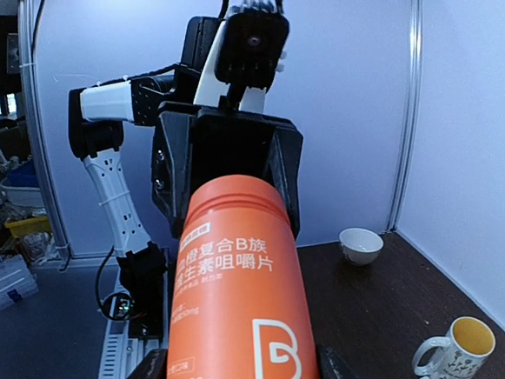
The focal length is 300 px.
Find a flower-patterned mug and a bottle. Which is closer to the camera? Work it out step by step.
Flower-patterned mug: pixel (468, 343), depth ~ 35.7 cm
Bottle: pixel (242, 360), depth ~ 6.9 cm
Comparison: 6.9 < 35.7
Closer to the camera: bottle
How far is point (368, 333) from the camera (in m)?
0.51
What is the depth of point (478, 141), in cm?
53.8
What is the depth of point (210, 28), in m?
0.24
